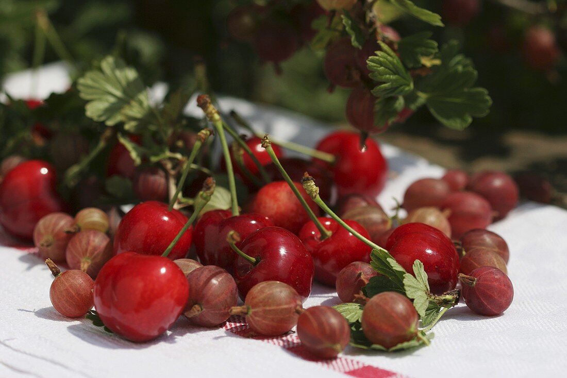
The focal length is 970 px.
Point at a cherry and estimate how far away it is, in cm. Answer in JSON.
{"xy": [139, 294], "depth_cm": 24.3}
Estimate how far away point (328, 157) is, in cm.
34.7
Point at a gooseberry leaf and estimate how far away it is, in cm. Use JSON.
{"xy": [389, 73], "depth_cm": 28.3}
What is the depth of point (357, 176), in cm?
34.6
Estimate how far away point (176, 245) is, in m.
0.28
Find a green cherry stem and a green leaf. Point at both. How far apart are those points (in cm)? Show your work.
Green cherry stem: at (220, 132), depth ~ 28.4 cm
Green leaf: at (115, 95), depth ~ 32.2 cm
Offset in the image plane ~ 4.0 cm
Depth offset = 32.2 - 28.4 = 3.8 cm
Total distance = sqrt(offset in the image plane**2 + depth offset**2) = sqrt(4.0**2 + 3.8**2) = 5.5 cm
